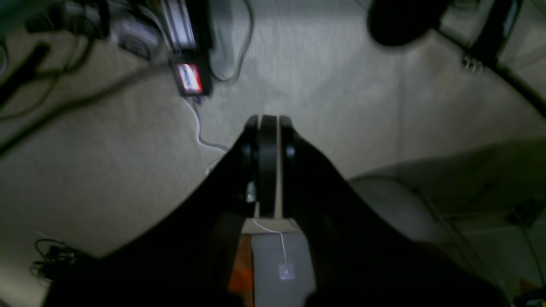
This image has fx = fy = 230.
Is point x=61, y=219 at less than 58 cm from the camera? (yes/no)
yes
